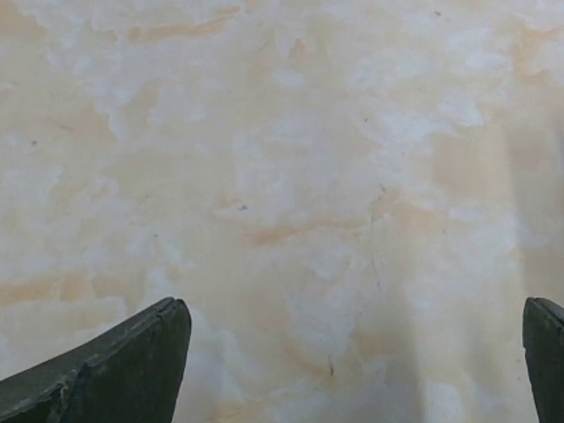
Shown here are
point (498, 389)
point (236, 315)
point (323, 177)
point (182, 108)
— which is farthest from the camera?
point (182, 108)

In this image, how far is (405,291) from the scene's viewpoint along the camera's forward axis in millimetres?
212

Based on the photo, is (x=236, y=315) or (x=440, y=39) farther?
(x=440, y=39)

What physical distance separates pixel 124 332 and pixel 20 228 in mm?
150

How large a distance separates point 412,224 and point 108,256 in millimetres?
121

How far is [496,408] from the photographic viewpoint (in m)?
0.18

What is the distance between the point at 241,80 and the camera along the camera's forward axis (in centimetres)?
28.1

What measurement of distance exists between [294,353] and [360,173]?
0.08 meters

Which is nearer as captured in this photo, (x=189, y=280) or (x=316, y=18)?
(x=189, y=280)

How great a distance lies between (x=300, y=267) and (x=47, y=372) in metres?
0.13

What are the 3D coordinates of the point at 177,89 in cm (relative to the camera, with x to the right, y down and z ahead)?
(-4.8, -5.7, 28.3)

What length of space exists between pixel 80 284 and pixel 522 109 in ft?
0.65

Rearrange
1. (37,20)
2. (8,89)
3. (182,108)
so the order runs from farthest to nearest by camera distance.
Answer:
(37,20), (8,89), (182,108)

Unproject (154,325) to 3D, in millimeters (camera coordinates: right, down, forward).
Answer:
(-27, 24, 128)

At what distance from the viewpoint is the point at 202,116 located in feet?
0.89

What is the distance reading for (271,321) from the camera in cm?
21.4

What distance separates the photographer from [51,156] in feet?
0.89

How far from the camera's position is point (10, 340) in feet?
0.74

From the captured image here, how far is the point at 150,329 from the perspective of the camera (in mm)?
125

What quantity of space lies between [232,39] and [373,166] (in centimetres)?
10.5

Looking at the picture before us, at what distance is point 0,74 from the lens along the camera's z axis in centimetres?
30.3

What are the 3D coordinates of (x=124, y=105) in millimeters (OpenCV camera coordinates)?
(-72, -49, 281)

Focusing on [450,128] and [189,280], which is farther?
[450,128]
